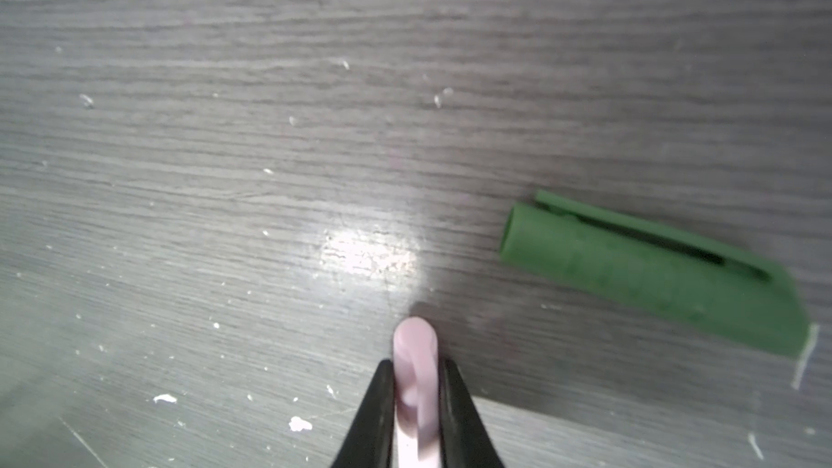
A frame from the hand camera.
The gripper-frame move from the fingertips to the pink cap at <415, 339> is 0 millimeters right, 15 millimeters up and 0 millimeters back.
To point straight at the green pen at <667, 271>, the robot's hand shifts in its camera picture up.
Laterally, the green pen at <667, 271> lies away from the gripper tips by 51 millimeters right.
The image puts the green pen at <667, 271> at a depth of 61 millimeters.
